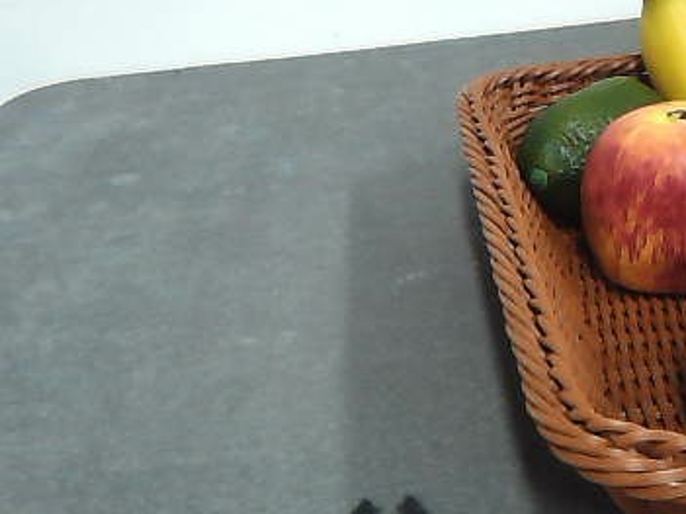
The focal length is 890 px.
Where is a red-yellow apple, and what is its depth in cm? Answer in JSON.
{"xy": [677, 174], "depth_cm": 31.1}
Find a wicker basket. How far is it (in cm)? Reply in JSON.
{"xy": [599, 348], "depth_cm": 32.3}
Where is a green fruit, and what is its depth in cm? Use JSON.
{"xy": [559, 135], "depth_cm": 37.9}
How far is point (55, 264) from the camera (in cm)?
44.1
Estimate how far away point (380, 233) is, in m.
0.438
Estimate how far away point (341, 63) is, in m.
0.684
